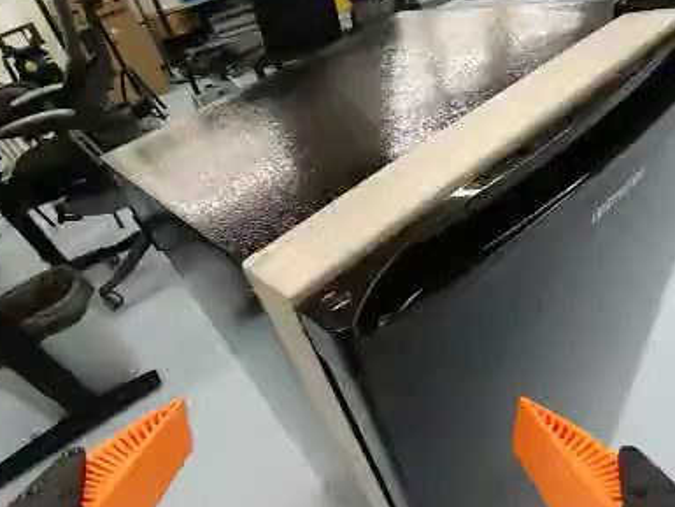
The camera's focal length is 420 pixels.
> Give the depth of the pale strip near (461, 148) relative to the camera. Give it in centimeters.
26.5 cm.
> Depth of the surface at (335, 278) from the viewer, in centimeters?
20.1 cm.
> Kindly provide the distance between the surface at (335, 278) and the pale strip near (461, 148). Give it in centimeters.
12.6 cm.
